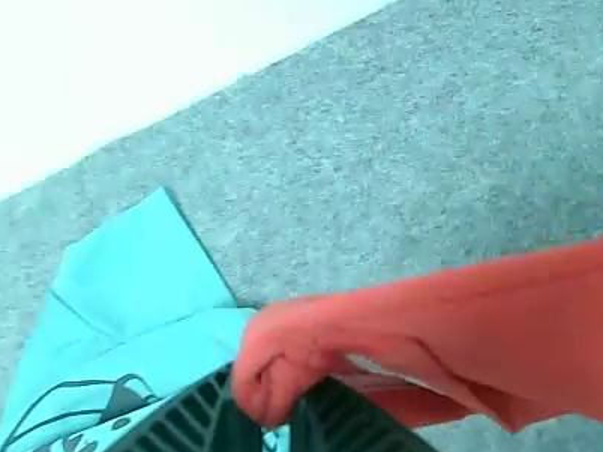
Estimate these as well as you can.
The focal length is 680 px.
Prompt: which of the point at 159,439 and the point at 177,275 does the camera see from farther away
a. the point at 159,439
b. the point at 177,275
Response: b

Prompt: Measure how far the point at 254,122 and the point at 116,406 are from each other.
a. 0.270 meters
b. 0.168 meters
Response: b

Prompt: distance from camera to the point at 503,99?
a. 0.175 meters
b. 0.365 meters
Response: b

